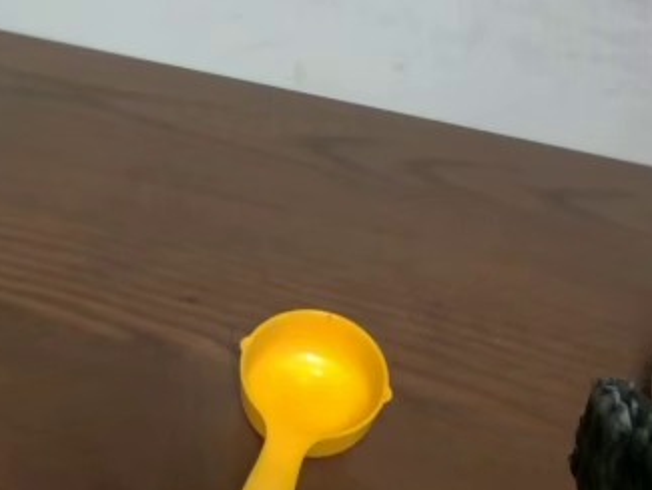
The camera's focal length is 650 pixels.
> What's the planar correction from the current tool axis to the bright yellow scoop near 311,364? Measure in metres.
right 0.016 and down 0.137
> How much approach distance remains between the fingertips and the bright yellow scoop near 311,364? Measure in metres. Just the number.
0.172
